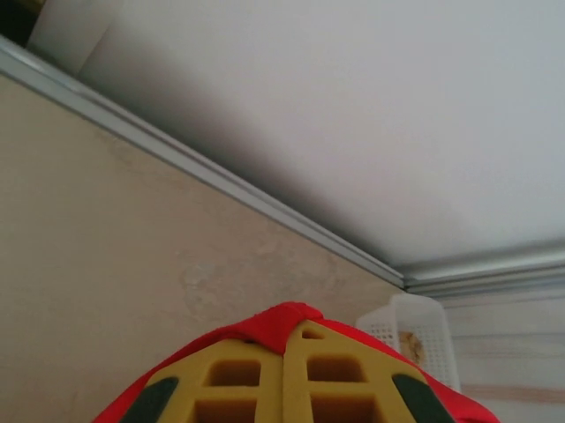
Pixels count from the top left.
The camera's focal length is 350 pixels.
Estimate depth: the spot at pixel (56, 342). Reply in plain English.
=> 332 mm.
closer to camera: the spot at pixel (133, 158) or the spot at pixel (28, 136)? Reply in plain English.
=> The spot at pixel (28, 136) is closer.
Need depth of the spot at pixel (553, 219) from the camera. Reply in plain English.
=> Maybe 715 mm.
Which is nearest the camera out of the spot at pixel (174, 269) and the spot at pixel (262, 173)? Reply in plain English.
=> The spot at pixel (174, 269) sits closer.
